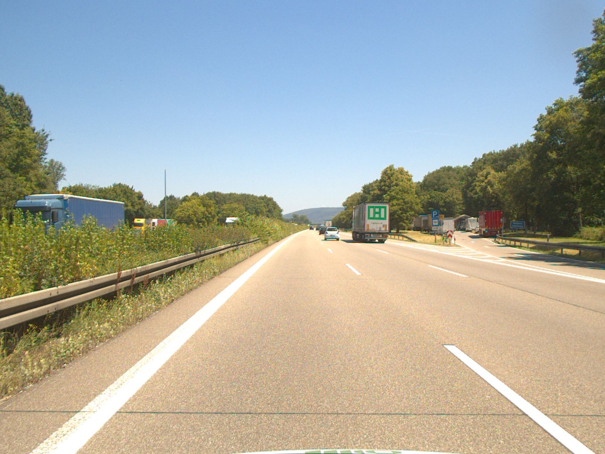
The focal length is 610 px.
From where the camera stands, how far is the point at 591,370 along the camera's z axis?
666cm

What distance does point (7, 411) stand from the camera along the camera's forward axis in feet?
16.5

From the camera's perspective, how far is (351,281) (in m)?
17.3

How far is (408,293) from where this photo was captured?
14340 millimetres

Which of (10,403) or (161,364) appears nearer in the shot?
(10,403)

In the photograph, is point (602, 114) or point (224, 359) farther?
point (602, 114)

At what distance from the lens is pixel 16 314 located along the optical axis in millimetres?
6813

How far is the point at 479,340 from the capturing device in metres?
8.33

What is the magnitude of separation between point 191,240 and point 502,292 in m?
8.41

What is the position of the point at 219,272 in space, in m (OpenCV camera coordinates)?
(-2.56, 1.36, 19.01)

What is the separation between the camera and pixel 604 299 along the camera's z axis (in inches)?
523

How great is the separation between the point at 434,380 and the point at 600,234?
68.1m

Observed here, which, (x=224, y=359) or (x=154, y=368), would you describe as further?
(x=224, y=359)

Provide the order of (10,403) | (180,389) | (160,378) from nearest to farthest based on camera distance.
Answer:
(10,403) < (180,389) < (160,378)

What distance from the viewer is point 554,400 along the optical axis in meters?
5.41

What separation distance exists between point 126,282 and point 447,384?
6.64 m

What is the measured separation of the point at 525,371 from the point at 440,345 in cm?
153

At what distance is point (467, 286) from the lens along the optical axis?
1602 centimetres

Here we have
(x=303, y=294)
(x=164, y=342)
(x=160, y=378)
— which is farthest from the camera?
(x=303, y=294)

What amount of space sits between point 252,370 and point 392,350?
2.00 m

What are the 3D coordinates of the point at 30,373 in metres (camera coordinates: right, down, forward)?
(-2.56, 1.32, 5.84)

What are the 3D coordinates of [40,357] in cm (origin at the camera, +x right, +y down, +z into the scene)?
(-290, 138, 687)

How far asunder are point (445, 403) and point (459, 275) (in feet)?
49.3
